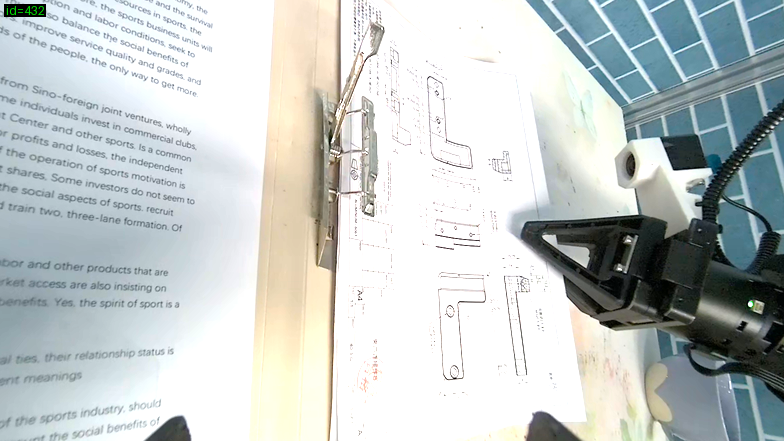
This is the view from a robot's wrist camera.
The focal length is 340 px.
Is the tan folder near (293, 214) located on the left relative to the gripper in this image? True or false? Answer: True.
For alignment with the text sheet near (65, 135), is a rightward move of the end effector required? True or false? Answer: False.
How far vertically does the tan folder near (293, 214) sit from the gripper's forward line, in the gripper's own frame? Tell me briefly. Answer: You need 0.007 metres up.
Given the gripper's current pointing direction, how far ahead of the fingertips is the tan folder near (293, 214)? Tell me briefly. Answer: Close to 0.116 metres.
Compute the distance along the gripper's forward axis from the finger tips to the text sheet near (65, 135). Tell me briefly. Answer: Around 0.078 metres to go.
